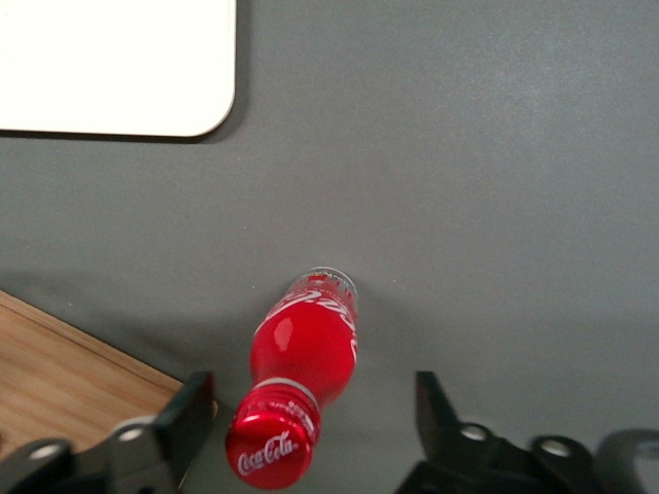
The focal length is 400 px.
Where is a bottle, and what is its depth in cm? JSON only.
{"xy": [303, 359], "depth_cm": 16.8}
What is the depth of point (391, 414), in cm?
31.2
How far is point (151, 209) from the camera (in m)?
0.300
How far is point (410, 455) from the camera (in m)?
0.316
